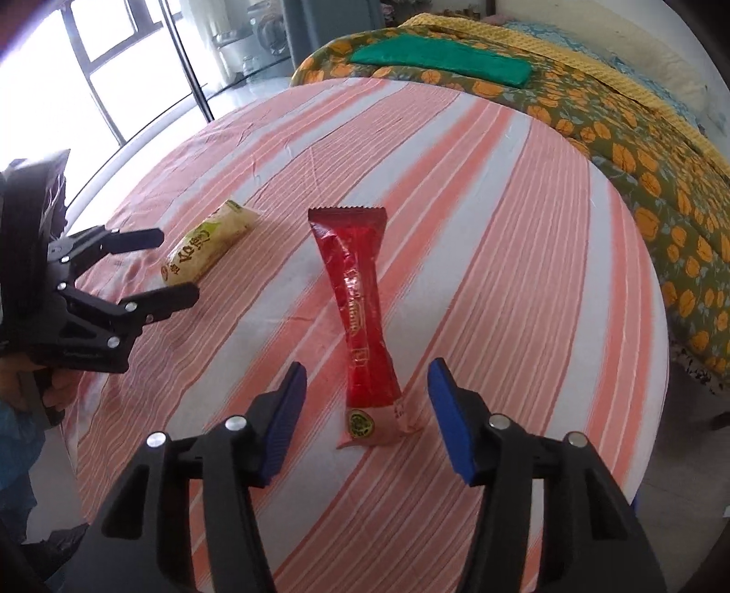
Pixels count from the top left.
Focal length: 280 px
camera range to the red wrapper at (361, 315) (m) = 0.120
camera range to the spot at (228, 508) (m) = 0.044
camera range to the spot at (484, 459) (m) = 0.064
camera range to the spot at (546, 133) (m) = 0.255
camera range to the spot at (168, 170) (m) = 0.297
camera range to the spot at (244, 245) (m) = 0.201
